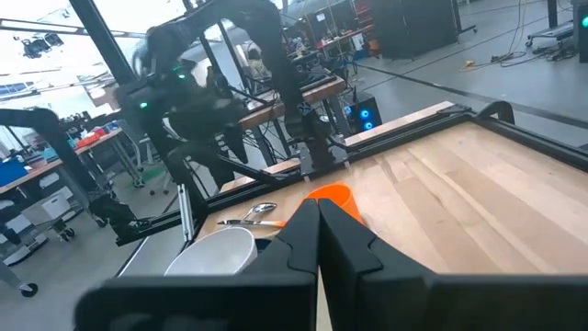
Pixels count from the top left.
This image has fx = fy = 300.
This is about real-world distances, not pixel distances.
The estimated distance from the point at <110, 59> to the point at <392, 18> is 5.58 meters.
The point at <536, 314> and the point at <503, 60> are 4.75 meters apart.
The point at <110, 59> sits 0.67 meters from the camera.
Judging by eye, the point at <34, 164> is 3.40 meters from the camera.
Relative to the camera, the point at <502, 169> sits at a depth of 0.50 meters.
The distance between the lens and the point at <80, 255> is 3.20 meters.
The point at <536, 314> and the point at <503, 60> differ in depth, and the closer of them is the point at <536, 314>.
The point at <392, 18> has a depth from the camera of 5.24 meters.
